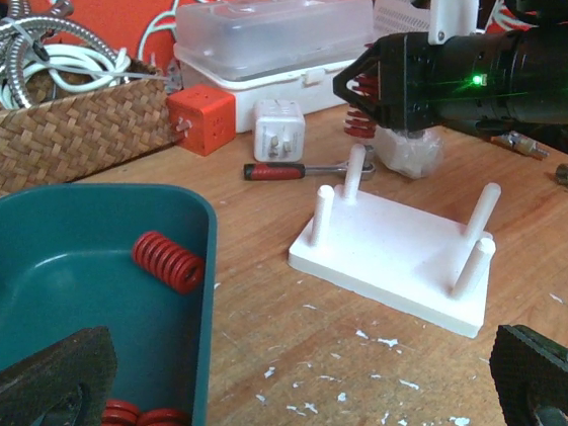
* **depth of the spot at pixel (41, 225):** 305 millimetres.
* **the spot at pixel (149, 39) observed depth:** 570 millimetres.
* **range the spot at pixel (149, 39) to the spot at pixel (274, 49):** 210 millimetres.
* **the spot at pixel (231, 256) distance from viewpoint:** 345 millimetres.
